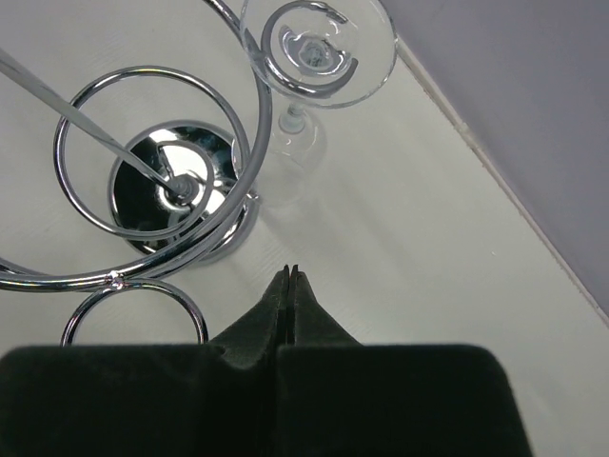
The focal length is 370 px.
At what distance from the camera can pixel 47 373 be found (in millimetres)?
33

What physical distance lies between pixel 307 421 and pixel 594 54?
13.66 inches

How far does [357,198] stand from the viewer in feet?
1.30

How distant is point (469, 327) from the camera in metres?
0.39

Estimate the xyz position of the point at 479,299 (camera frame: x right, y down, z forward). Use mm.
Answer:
(185, 74, 399)

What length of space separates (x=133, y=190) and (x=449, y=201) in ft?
1.07

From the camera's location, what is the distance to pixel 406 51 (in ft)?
1.40

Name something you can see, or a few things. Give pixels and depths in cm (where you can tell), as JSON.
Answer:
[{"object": "wall", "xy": [533, 114], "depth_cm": 34.4}, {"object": "wine glass", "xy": [373, 52]}, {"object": "rack", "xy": [144, 204], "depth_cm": 35.5}]

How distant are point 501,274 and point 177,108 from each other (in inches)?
15.34

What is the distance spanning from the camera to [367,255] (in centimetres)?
39.1

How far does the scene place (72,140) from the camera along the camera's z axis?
1.222ft

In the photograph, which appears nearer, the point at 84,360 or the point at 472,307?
the point at 84,360

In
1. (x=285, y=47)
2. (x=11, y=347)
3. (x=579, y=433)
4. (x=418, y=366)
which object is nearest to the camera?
(x=418, y=366)

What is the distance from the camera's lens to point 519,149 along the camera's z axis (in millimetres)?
385

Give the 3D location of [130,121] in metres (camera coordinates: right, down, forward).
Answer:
(-0.181, -0.112, 0.380)

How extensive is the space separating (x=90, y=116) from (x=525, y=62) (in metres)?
0.41

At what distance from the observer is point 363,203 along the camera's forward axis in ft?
1.30

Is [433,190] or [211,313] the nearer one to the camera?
[211,313]
